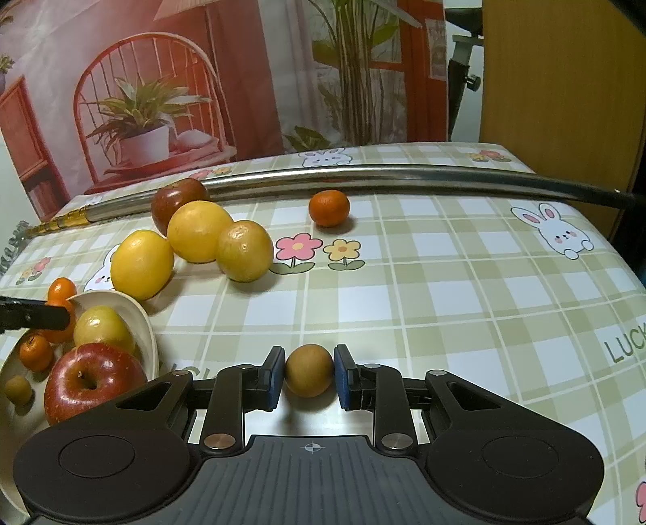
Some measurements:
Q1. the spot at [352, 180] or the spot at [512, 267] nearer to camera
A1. The spot at [512, 267]

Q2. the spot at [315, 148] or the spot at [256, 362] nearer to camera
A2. The spot at [256, 362]

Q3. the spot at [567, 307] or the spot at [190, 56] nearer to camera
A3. The spot at [567, 307]

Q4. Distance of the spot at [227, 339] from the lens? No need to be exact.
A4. 8 inches

